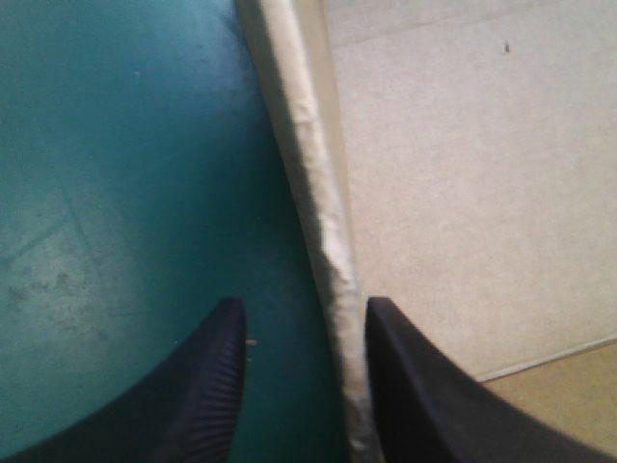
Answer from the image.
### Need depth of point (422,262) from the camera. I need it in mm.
197 mm

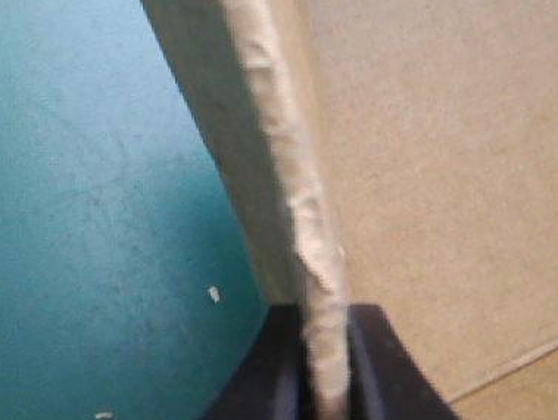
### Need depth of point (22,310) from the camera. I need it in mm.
309 mm

